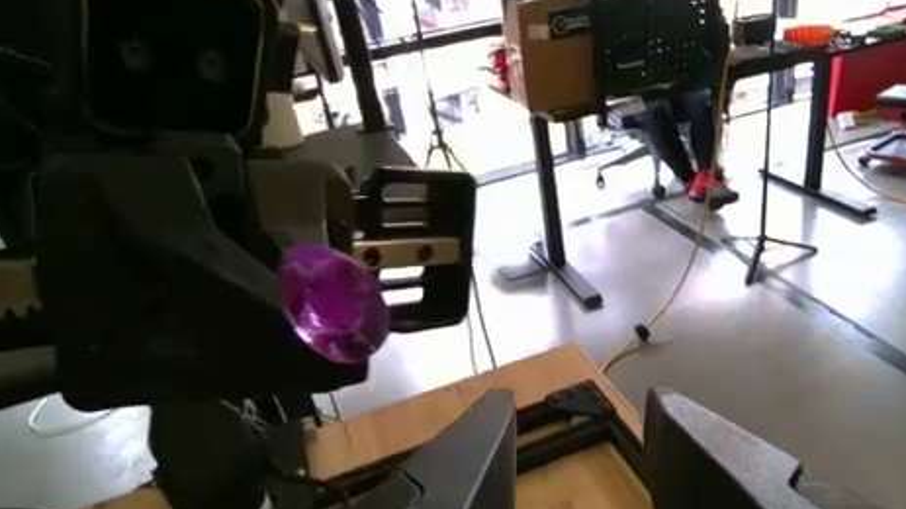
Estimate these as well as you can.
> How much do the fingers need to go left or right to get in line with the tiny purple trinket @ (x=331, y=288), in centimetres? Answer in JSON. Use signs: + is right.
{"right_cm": -4.4}
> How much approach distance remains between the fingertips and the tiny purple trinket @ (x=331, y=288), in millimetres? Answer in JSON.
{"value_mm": 6}
